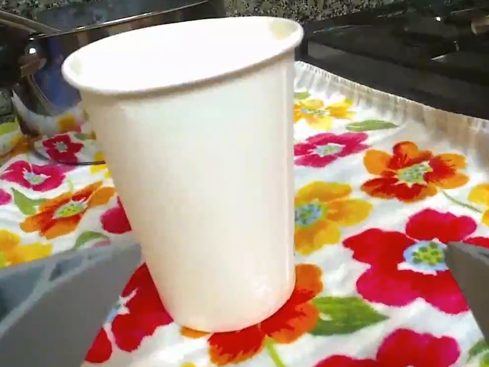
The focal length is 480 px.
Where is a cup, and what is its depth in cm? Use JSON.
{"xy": [189, 102], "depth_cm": 13.5}
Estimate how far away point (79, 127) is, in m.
0.348
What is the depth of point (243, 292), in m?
0.174
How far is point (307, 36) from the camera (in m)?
0.595
